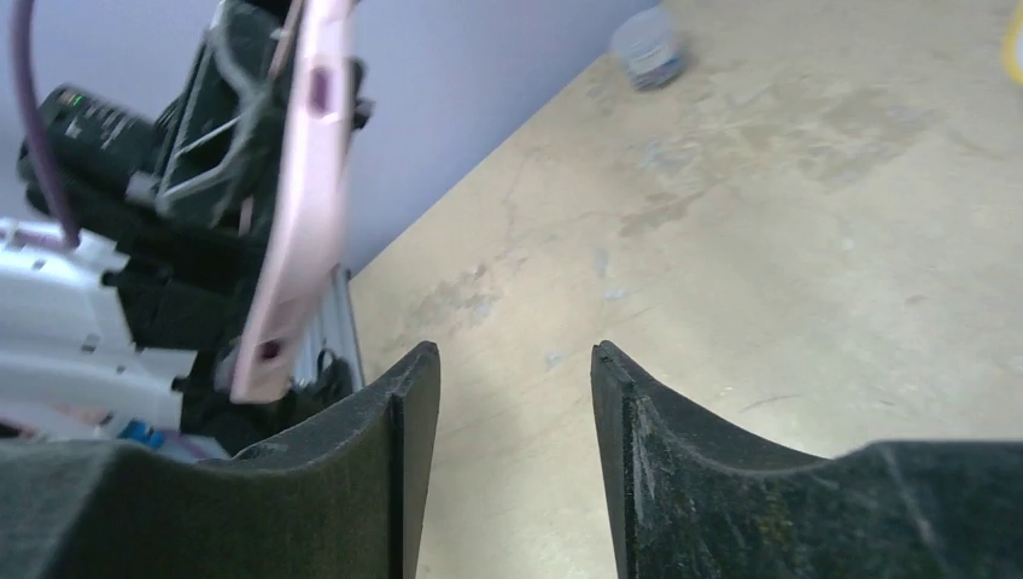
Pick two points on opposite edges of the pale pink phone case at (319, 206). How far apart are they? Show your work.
Physical span ≈ 1.4 cm
Edges: (276, 198), (344, 211)
Span in pixels = sqrt((344 - 276)^2 + (211 - 198)^2) = 69 px
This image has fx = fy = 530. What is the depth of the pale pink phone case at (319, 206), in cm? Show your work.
Distance = focal length * physical span / span in pixels = 530 * 1.4 / 69 = 10.8 cm
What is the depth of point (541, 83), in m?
0.654
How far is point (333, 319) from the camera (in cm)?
64.1
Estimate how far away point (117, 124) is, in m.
0.262
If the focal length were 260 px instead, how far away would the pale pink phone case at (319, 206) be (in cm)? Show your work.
Distance = focal length * physical span / span in pixels = 260 * 1.4 / 69 = 5.3 cm
